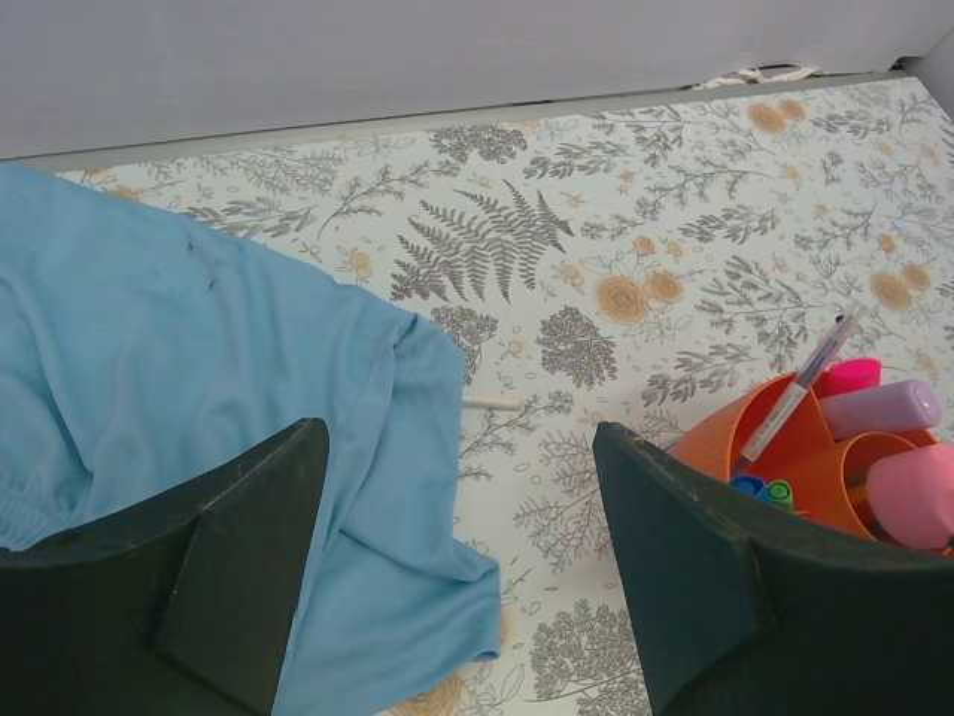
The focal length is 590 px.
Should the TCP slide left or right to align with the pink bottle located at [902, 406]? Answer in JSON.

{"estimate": "right"}

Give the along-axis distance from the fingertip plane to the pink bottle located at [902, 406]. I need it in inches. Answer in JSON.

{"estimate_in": 3.0}

